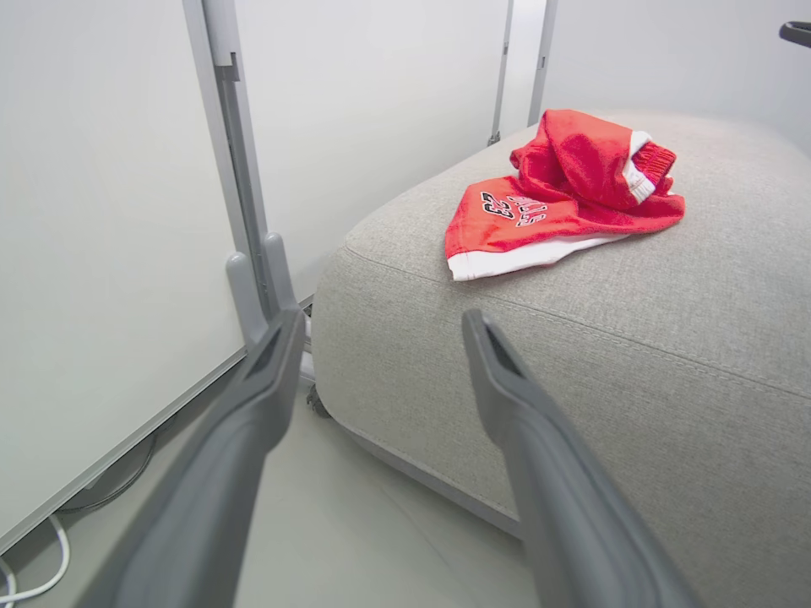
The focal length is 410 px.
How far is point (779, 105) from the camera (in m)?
0.938
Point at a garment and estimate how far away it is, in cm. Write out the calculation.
Location: (587, 195)
Edge pixels: (454, 216), (668, 150)
Span in pixels = sqrt((668 - 454)^2 + (216 - 150)^2) = 224 px
Actual span: about 20.3 cm
Distance from the camera = focal length * actual span / span in pixels = 410 * 20.3 / 224 = 37.2 cm
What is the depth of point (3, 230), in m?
0.361
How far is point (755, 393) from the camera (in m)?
0.254
